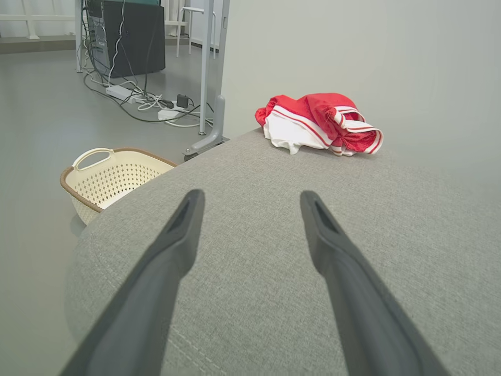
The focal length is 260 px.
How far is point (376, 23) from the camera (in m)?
0.671
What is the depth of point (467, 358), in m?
0.181
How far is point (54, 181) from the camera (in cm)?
94.0
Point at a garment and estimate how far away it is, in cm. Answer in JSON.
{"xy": [318, 121], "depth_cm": 41.1}
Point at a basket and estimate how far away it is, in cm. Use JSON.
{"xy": [97, 184], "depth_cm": 72.1}
